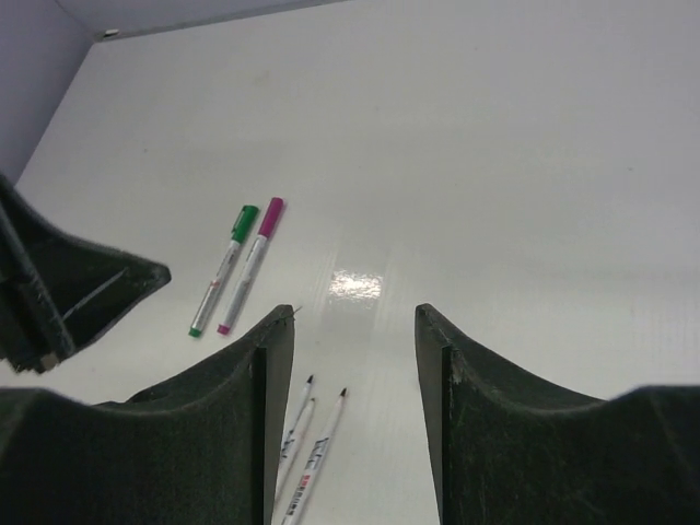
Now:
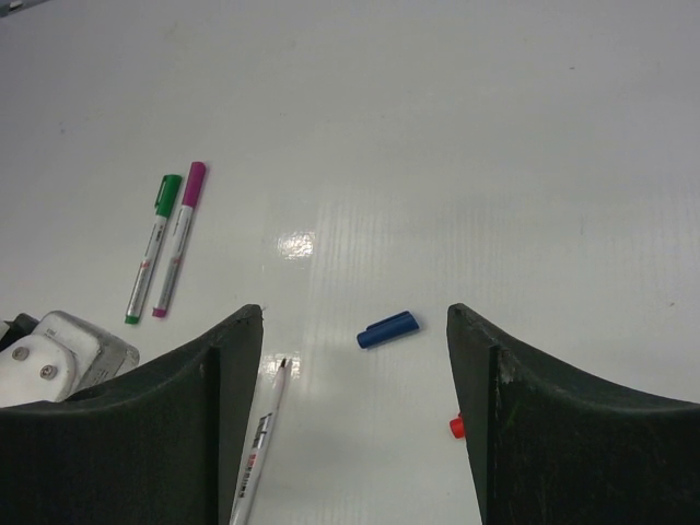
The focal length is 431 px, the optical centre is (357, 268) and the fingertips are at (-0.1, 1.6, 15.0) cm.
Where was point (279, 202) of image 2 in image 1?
[351, 245]
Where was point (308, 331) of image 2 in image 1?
[370, 367]
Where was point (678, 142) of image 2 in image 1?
out of view
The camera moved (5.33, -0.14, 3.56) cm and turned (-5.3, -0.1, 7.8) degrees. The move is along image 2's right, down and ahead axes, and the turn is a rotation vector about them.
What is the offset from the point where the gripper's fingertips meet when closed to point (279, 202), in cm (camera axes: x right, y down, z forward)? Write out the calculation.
Match in image 1: (351, 245)
Lens distortion: small
Without the rotation = (351, 245) rotated by (5.3, 0.1, -7.8) degrees = (346, 206)
Shift in x = 346 - 279 = 67 px
Pixels from centre = 346 - 357 = -11 px
Depth = (focal length × move right - pixels from centre × move ahead) / shift = (431 × 5.33 - (-11) × 3.56) / 67 = (2297.23 - (-39.16)) / 67 = 2336.39 / 67 = 34.9 cm
Right of the camera = (x - centre x) × depth / focal length = (279 - 357) × 34.9 / 431 = -6.3 cm
Down from the camera = (y - centre y) × depth / focal length = (202 - 268) × 34.9 / 431 = -5.3 cm
From the fingertips = (right, down, depth) - fingertips = (-6.3, -5.3, 34.9) - (-0.1, 1.6, 15.0) = (-6.2, -6.9, 19.9) cm
Would closing now pinch that exact spot? no
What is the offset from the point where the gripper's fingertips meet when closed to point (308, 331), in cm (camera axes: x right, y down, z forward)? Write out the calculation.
Match in image 1: (370, 367)
Lens distortion: small
Without the rotation = (370, 367) rotated by (5.3, 0.1, -7.8) degrees = (381, 323)
Shift in x = 381 - 308 = 73 px
Pixels from centre = 381 - 357 = 24 px
Depth = (focal length × move right - pixels from centre × move ahead) / shift = (431 × 5.33 - 24 × 3.56) / 73 = (2297.23 - 85.44) / 73 = 2211.79 / 73 = 30.3 cm
Right of the camera = (x - centre x) × depth / focal length = (308 - 357) × 30.3 / 431 = -3.4 cm
Down from the camera = (y - centre y) × depth / focal length = (331 - 268) × 30.3 / 431 = 4.4 cm
From the fingertips = (right, down, depth) - fingertips = (-3.4, 4.4, 30.3) - (-0.1, 1.6, 15.0) = (-3.3, 2.8, 15.3) cm
Would closing now pinch that exact spot? no
